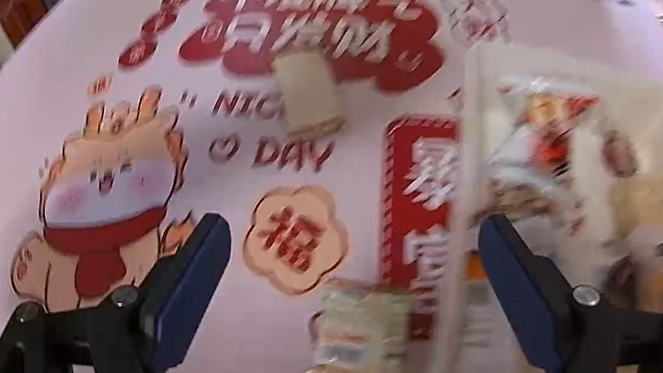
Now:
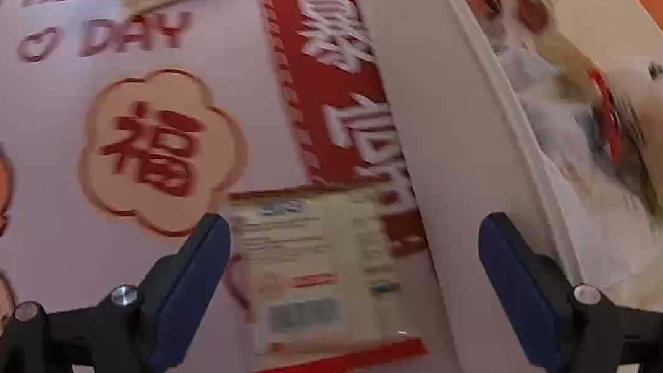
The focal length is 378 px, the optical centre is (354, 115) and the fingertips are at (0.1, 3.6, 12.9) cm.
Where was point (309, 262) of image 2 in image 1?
[356, 328]
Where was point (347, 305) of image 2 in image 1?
[367, 357]
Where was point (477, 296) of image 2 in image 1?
out of view
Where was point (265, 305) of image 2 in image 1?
[323, 344]
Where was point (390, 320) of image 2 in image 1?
out of view
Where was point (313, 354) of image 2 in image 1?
out of view
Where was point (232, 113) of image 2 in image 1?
[344, 226]
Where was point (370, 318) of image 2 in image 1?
[377, 368]
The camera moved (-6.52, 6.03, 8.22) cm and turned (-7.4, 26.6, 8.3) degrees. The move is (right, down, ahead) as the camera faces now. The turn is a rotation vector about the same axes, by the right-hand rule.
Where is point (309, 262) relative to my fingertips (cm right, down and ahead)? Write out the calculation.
Same point in image 1: (356, 328)
Lens distortion: too large to triangulate
Estimated depth ≈ 13.1 cm
Right of the camera ≈ -1.6 cm
Down from the camera ≈ 5.4 cm
Offset = (right, down, depth) − fingertips = (-1.6, 5.4, 13.1) − (0.1, 3.6, 12.9) = (-1.7, 1.8, 0.2) cm
Between the fingers? maybe
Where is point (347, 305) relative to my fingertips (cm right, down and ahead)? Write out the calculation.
Same point in image 1: (367, 357)
Lens distortion: too large to triangulate
Estimated depth ≈ 12.5 cm
Right of the camera ≈ -0.2 cm
Down from the camera ≈ 6.9 cm
Offset = (right, down, depth) − fingertips = (-0.2, 6.9, 12.5) − (0.1, 3.6, 12.9) = (-0.3, 3.3, -0.4) cm
Between the fingers? no
